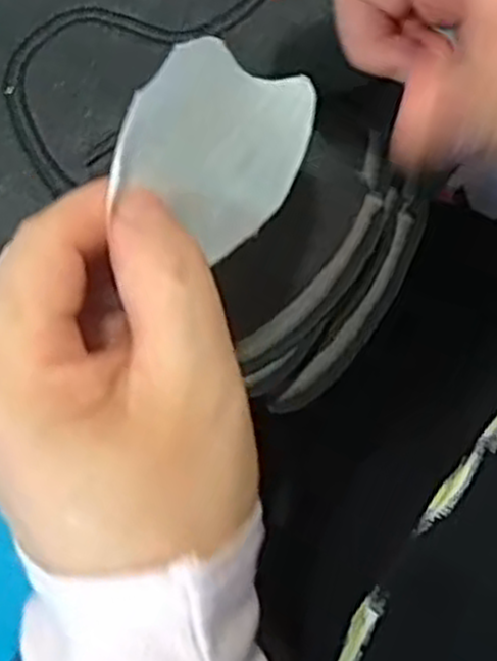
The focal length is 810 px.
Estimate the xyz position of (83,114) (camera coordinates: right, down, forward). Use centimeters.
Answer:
(-6.2, -8.1, 29.2)

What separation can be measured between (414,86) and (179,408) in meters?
0.099

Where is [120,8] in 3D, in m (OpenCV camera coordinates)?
(-0.050, -0.128, 0.305)

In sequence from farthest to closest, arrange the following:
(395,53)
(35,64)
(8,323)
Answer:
(35,64)
(395,53)
(8,323)

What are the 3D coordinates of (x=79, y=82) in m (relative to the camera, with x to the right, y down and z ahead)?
(-0.065, -0.095, 0.296)

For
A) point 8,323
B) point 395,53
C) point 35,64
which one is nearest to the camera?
point 8,323

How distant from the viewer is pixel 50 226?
7.70 inches

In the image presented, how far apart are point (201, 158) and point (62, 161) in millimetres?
80

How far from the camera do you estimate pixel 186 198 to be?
0.731 feet

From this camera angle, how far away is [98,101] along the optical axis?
294mm

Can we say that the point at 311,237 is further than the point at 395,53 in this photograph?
Yes

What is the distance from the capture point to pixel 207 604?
187mm

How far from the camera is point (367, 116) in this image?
31.7 centimetres

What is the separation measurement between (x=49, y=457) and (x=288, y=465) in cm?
28.0

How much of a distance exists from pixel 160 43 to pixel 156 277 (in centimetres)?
15.0

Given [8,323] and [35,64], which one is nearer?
[8,323]

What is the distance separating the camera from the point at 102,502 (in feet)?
0.601

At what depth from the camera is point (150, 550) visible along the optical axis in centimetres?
18.3

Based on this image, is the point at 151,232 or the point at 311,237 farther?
the point at 311,237

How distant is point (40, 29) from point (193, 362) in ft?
0.602

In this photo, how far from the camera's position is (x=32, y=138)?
0.948 ft

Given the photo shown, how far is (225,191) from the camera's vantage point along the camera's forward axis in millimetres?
232

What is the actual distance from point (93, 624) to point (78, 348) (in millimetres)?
62
